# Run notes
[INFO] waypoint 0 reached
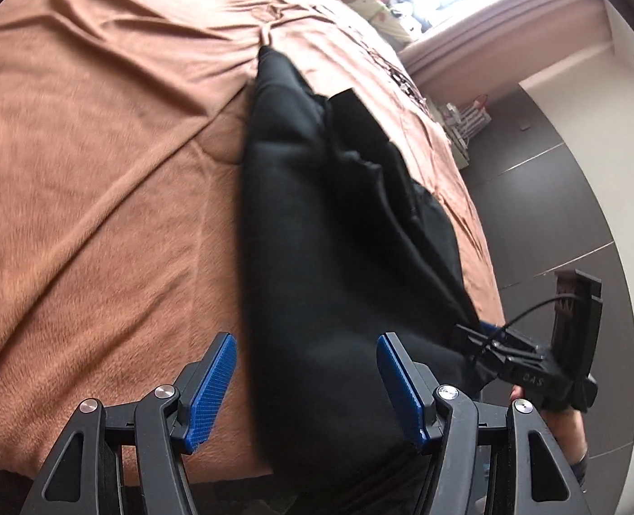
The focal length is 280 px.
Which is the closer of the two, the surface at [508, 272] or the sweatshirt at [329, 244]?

the sweatshirt at [329, 244]

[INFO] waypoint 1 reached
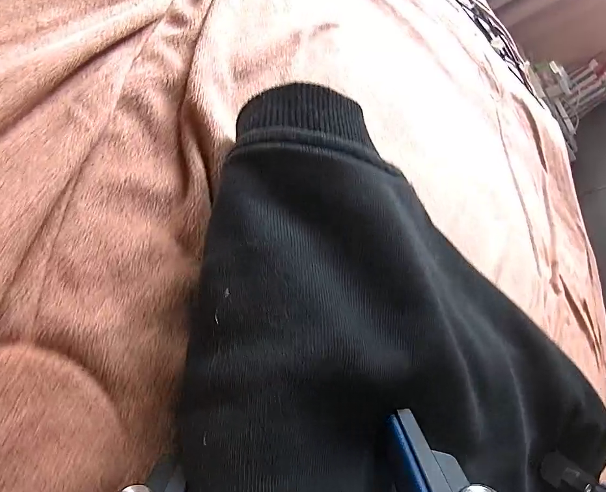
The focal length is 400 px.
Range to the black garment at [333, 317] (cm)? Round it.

about 10 centimeters

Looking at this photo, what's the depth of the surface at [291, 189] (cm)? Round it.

about 11 centimeters

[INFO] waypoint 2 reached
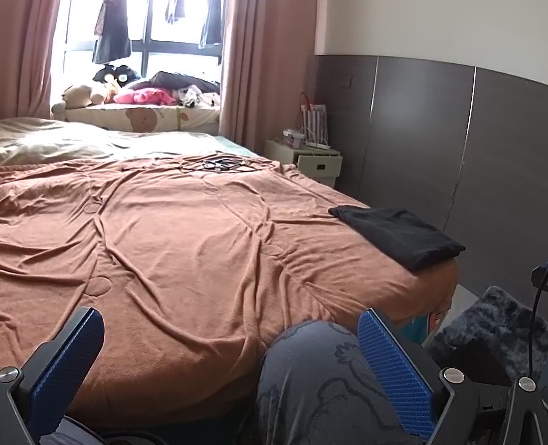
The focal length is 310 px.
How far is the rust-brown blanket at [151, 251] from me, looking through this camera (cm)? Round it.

about 58 centimeters

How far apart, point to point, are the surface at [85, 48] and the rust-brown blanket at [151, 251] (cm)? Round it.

about 184 centimeters

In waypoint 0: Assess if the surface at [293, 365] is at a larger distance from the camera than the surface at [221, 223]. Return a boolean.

false

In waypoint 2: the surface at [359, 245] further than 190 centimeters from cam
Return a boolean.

false

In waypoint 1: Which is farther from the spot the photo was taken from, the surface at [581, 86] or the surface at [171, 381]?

the surface at [581, 86]

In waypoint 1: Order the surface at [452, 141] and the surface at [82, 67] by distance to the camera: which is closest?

the surface at [82, 67]

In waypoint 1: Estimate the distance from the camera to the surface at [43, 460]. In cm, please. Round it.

about 6 centimeters

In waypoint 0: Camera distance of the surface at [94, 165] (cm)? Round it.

about 11 centimeters

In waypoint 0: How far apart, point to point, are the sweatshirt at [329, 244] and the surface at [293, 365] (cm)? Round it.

about 8 centimeters

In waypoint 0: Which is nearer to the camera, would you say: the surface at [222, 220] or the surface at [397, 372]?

the surface at [397, 372]

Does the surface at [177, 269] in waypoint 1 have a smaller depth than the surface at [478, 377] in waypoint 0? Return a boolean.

true

